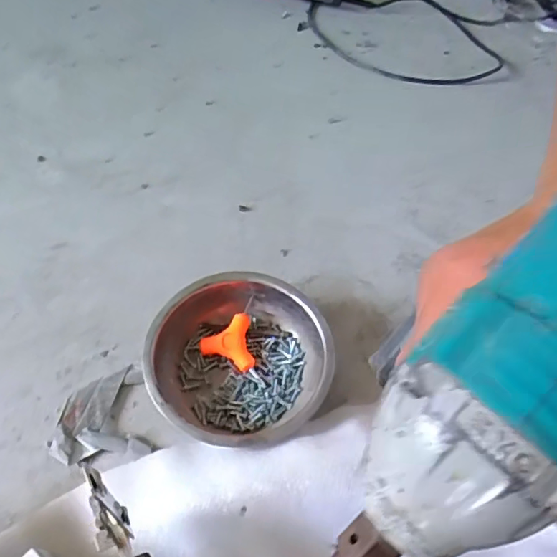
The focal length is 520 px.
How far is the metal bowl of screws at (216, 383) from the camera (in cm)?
52.7
